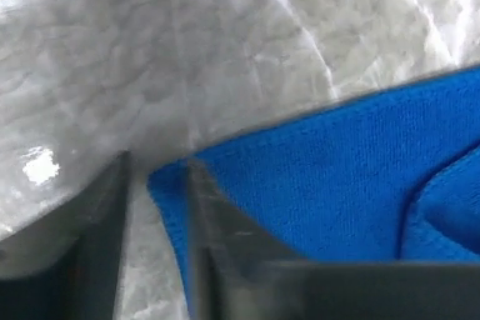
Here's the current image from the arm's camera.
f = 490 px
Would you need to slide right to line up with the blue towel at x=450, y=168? Yes
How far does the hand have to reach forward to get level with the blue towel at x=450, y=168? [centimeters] 0.9
